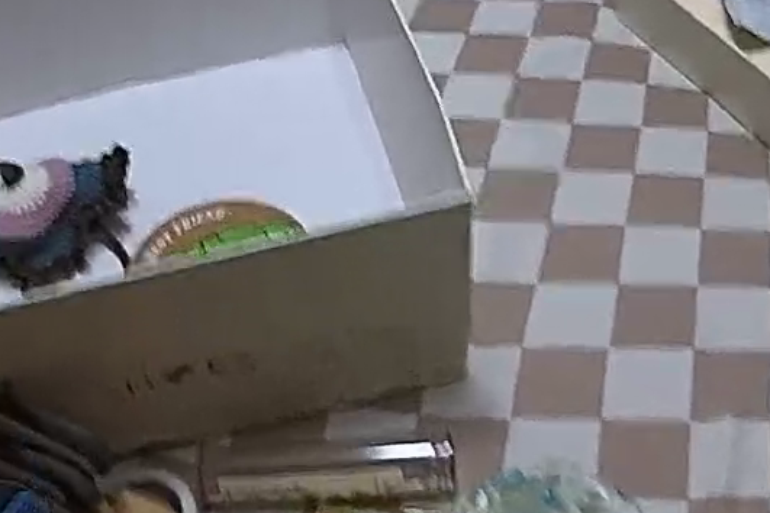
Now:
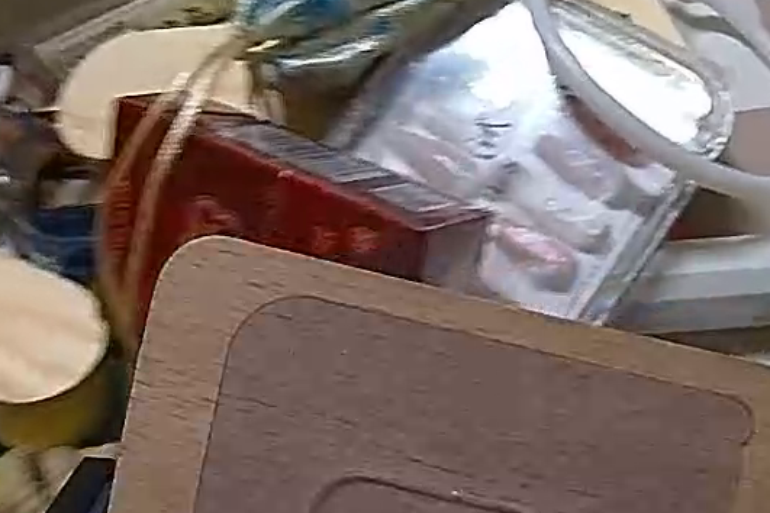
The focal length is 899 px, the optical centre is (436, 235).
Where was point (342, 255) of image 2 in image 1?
out of view
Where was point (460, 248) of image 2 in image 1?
out of view
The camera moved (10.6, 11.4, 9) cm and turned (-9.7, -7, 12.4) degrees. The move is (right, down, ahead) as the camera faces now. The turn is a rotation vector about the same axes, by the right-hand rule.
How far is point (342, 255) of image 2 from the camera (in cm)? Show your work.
Match in image 1: out of view, so can't triangulate
Depth ≈ 15.5 cm
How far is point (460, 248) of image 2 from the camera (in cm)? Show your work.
Match in image 1: out of view, so can't triangulate
Depth ≈ 15.4 cm
